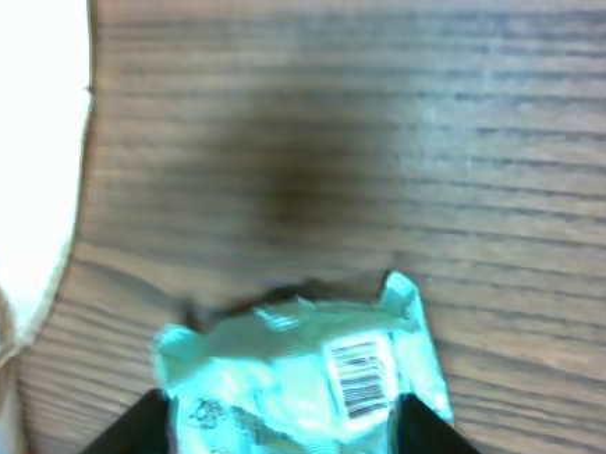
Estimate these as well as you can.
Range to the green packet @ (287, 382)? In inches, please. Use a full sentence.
The camera sees the green packet @ (287, 382) at a depth of 4.2 in.

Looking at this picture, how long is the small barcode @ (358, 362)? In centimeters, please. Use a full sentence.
A ruler laid along the small barcode @ (358, 362) would read about 1.6 cm.

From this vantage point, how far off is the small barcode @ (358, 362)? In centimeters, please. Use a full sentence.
The small barcode @ (358, 362) appears at a camera distance of 10.7 cm.

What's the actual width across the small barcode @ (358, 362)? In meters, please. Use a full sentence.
The small barcode @ (358, 362) measures 0.011 m across.

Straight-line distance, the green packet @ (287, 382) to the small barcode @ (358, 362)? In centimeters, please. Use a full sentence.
The vector from the green packet @ (287, 382) to the small barcode @ (358, 362) has a length of 1.7 cm.

